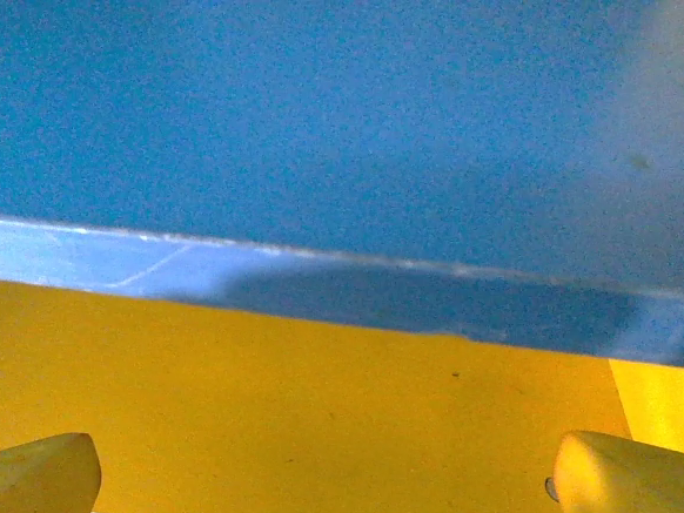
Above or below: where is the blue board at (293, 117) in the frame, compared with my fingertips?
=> The blue board at (293, 117) appears above the fingertips in the frame.
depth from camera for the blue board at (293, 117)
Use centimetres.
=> It's 7.2 centimeters away.
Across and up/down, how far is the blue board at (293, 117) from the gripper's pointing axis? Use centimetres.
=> Move the gripper 0.5 centimeters left and 6.4 centimeters up.
